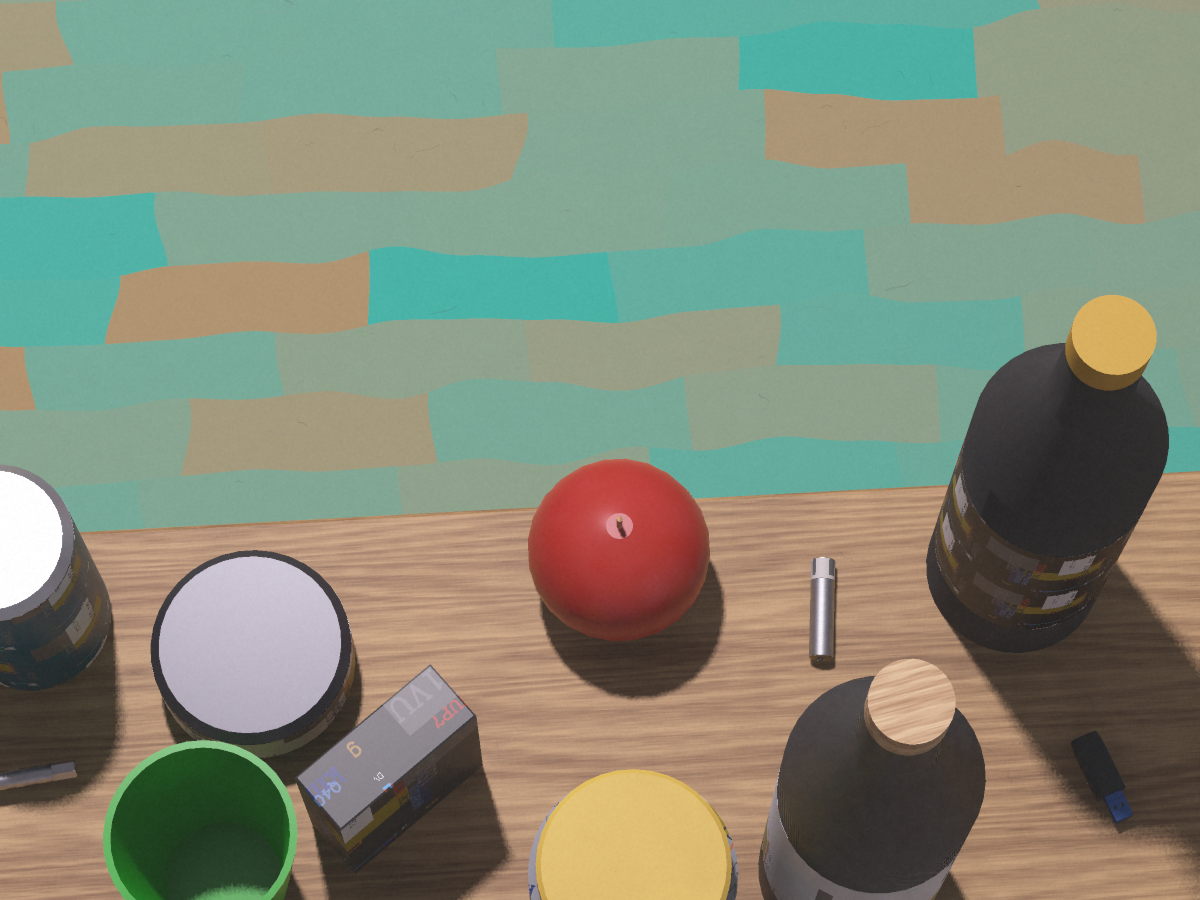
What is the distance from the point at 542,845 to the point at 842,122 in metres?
1.09

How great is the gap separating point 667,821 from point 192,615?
0.809ft

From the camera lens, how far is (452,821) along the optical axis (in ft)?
4.79

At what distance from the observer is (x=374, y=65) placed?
7.668 ft

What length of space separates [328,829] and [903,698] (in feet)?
1.08

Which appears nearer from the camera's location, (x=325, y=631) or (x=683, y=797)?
(x=683, y=797)

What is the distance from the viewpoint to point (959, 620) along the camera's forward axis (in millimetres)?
1472

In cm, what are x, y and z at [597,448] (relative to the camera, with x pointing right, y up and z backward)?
(-0.2, 0.1, -225.4)

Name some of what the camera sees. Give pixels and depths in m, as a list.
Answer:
- can (253,652): 1.447 m
- plug (1102,775): 1.458 m

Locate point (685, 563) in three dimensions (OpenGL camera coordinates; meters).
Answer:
(0.036, -0.047, -1.434)

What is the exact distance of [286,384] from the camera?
226.6cm

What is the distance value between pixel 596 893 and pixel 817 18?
44.98 inches

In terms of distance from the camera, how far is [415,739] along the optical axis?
1377 mm

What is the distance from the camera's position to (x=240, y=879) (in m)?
1.45

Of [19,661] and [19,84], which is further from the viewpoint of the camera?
[19,84]

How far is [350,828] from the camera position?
4.514ft

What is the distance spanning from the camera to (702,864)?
132.0cm

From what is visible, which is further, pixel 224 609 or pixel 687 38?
pixel 687 38
